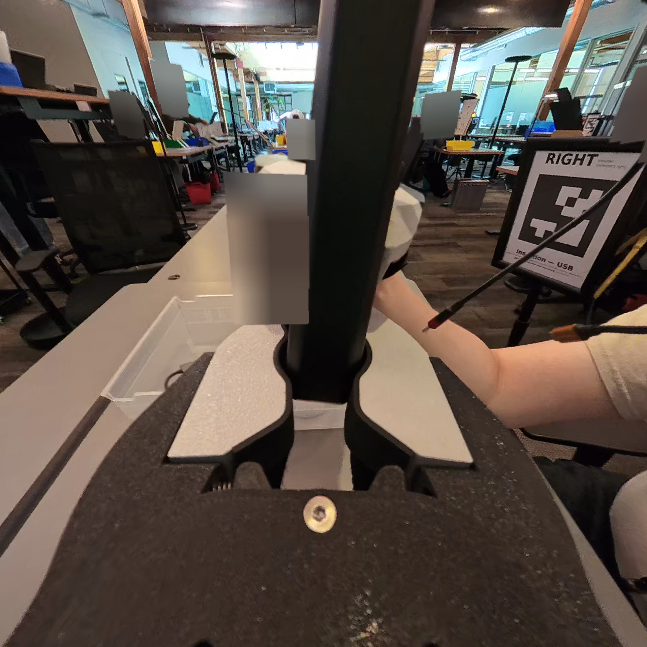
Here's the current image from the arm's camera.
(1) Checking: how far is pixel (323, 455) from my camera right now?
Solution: ~0.34 m
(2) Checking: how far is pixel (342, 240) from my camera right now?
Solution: ~0.07 m
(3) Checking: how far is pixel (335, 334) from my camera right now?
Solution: ~0.08 m
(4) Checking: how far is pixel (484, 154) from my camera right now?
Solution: ~3.73 m
